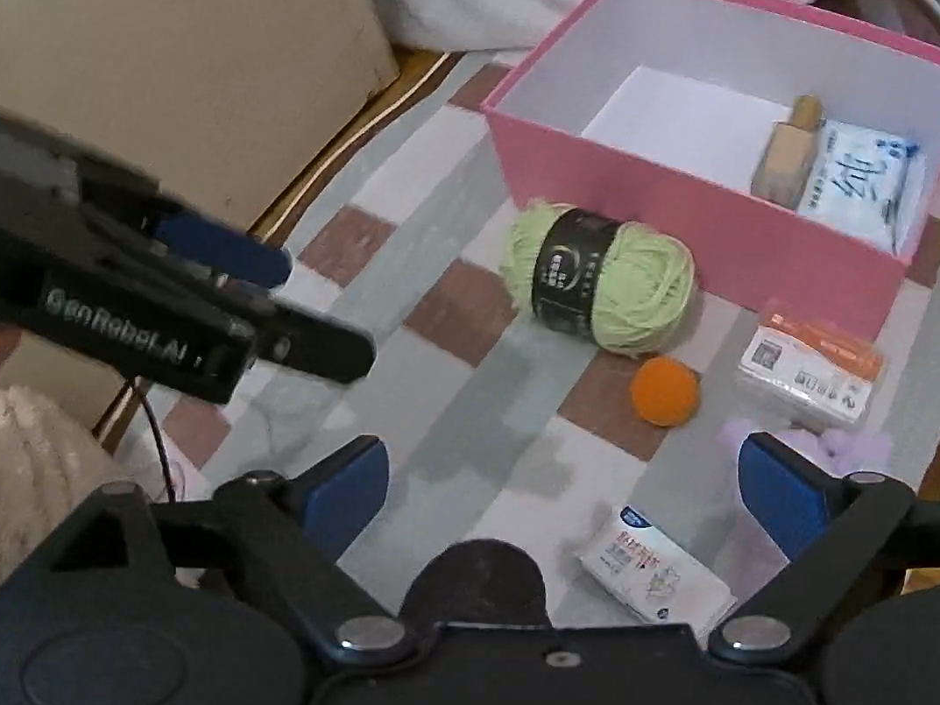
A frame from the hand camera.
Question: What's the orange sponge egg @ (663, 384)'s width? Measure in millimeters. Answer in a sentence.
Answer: Measured across, the orange sponge egg @ (663, 384) comes to 40 mm.

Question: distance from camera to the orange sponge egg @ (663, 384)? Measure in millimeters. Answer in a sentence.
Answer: Looking through the camera, the orange sponge egg @ (663, 384) is about 353 mm away.

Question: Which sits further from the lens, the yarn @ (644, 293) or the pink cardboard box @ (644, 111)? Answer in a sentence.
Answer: Depth comparison of the pink cardboard box @ (644, 111) and the yarn @ (644, 293): the farther is the pink cardboard box.

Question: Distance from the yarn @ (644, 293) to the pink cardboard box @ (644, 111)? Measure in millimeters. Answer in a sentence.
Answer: A string stretched from the pink cardboard box @ (644, 111) to the yarn @ (644, 293) would measure 235 mm.

